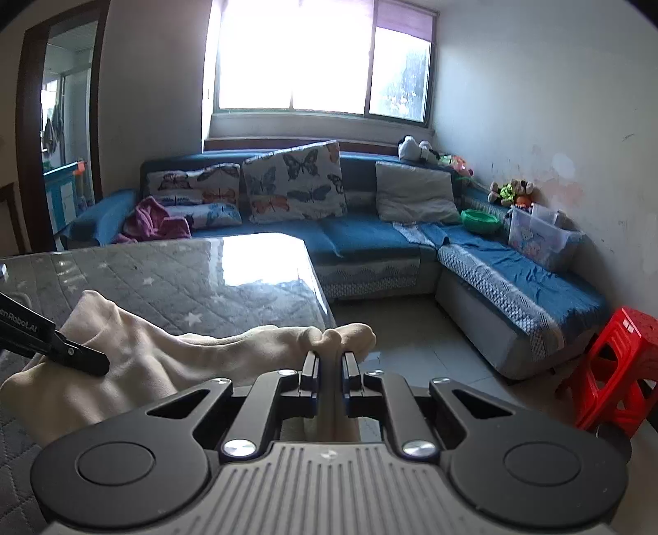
**Question:** Range to the spot at pixel x=363, y=44? Roughly is fine.
**Answer:** About 2.2 meters.

**Question:** Taking depth into account, what's the distance between the spot at pixel x=318, y=123 and the spot at pixel x=363, y=44? Roughly is fine.
**Answer:** About 1.0 meters.

**Question:** Give me the depth of the spot at pixel x=525, y=194. Roughly is fine.
**Answer:** About 1.7 meters.

**Question:** What distance separates the spot at pixel x=519, y=303 from the camera? Roughly is fine.
**Answer:** About 1.1 meters.

**Question:** Checking: how far is the spot at pixel x=411, y=143 from my camera right now? Roughly is fine.
**Answer:** About 2.0 meters.

